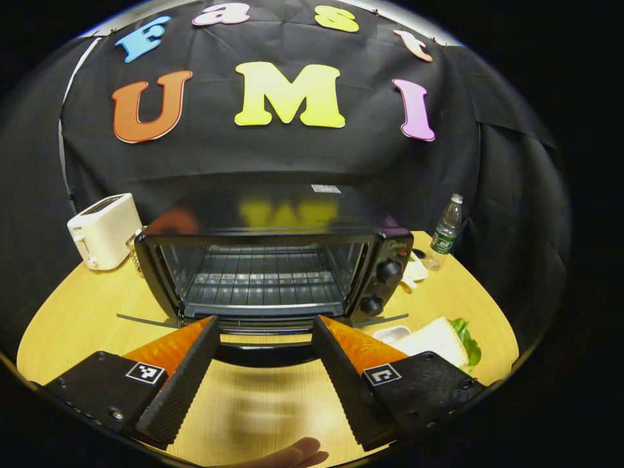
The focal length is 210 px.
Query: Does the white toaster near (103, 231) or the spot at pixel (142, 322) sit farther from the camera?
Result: white toaster near (103, 231)
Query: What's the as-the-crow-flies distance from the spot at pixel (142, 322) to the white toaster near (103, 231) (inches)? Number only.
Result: 9.9
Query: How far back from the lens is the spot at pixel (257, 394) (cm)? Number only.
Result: 17.6
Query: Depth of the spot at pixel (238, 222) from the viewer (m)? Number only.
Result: 0.203
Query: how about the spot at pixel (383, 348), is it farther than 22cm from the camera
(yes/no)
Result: No
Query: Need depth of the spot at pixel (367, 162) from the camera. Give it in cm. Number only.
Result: 61.6
